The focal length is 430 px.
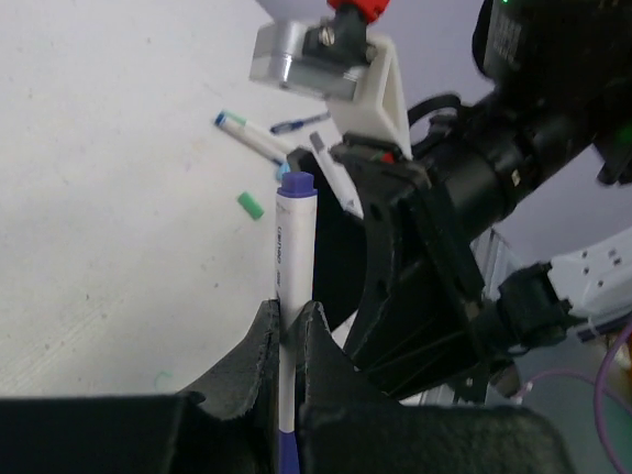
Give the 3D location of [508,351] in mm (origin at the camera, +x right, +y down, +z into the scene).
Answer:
(226, 134, 496)

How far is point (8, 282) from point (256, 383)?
0.291 metres

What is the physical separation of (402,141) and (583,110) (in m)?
0.095

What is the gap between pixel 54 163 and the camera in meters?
0.356

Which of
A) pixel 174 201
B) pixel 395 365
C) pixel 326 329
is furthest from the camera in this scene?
pixel 174 201

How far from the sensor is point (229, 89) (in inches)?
21.58

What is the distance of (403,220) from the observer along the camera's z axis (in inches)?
6.26

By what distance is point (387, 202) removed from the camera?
6.01 inches

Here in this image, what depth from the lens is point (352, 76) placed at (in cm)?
16.9

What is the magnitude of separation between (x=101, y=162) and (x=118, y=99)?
86 millimetres

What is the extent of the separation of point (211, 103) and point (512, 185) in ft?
1.323

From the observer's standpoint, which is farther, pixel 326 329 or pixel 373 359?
pixel 373 359

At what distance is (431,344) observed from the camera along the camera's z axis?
0.186 meters

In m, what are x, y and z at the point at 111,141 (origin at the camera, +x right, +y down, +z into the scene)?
(-0.191, -0.090, 0.401)

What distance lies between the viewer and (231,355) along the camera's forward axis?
0.317 feet

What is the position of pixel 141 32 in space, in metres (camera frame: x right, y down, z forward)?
(-0.206, -0.241, 0.504)

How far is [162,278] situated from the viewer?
0.362 meters

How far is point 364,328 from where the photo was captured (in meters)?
0.178

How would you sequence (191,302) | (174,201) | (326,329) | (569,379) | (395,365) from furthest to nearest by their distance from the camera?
(569,379)
(174,201)
(191,302)
(395,365)
(326,329)

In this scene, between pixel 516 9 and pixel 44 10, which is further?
pixel 44 10

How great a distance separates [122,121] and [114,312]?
0.200 metres

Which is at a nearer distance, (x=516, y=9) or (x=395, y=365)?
(x=516, y=9)

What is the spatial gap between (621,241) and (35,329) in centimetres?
52.7
